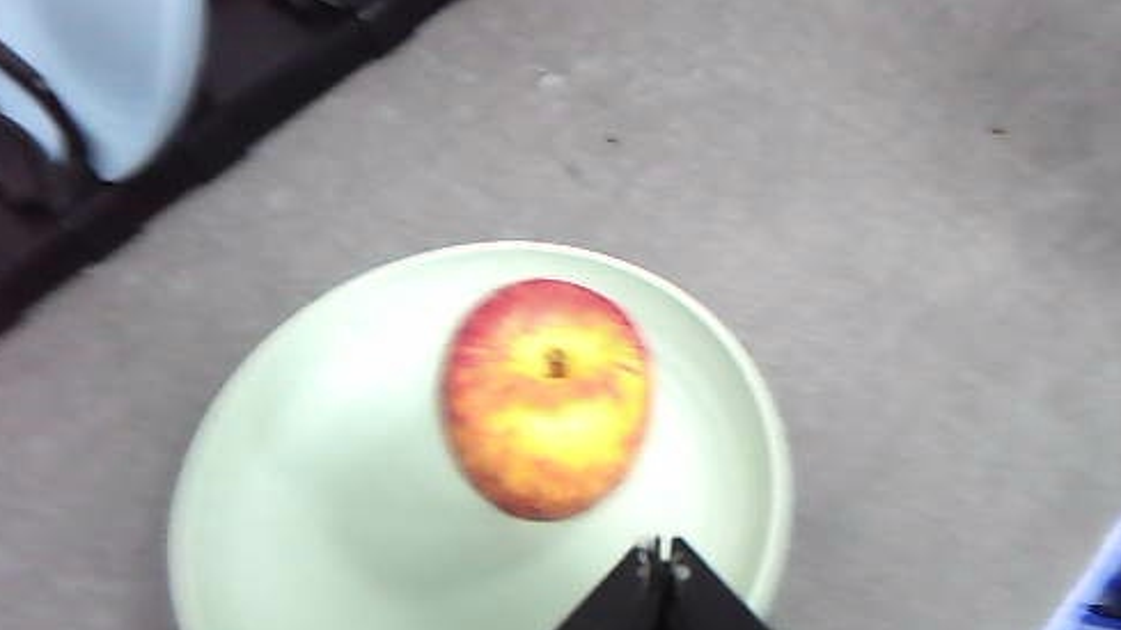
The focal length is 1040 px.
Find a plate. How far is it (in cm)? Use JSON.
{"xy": [303, 546], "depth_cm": 35.6}
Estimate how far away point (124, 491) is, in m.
0.38
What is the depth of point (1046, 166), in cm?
44.0
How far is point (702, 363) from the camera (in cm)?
37.6
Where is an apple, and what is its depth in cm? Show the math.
Pixel: (549, 397)
Edge pixels: (516, 516), (574, 285)
Span in pixels = √((574 - 516)² + (516 - 285)²) = 238 px
Actual span ≈ 7.6 cm
Distance from the camera = focal length · actual span / span in pixels = 1040 · 7.6 / 238 = 33.2 cm
